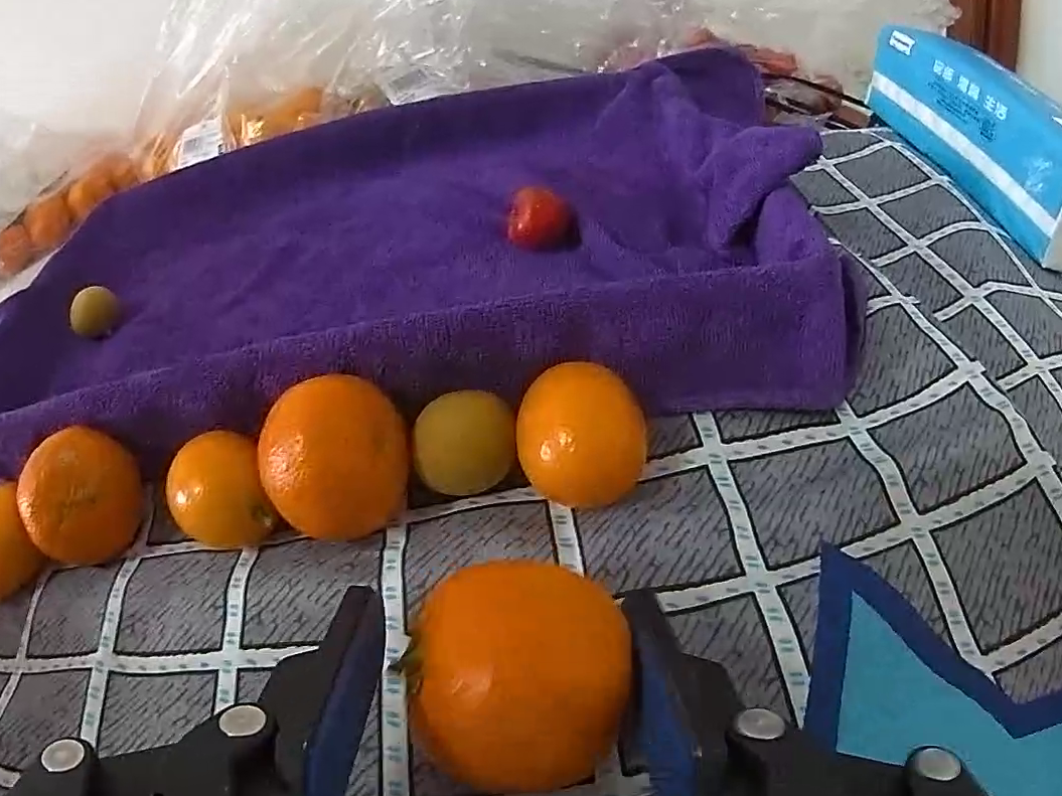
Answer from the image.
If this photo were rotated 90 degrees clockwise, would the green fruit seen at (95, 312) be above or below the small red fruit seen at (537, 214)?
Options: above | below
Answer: above
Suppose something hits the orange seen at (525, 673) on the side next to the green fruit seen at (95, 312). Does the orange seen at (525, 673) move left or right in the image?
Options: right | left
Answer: right
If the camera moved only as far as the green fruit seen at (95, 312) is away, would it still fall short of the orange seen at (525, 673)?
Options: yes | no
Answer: no
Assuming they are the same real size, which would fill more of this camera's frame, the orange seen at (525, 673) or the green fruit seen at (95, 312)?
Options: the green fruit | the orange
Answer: the orange
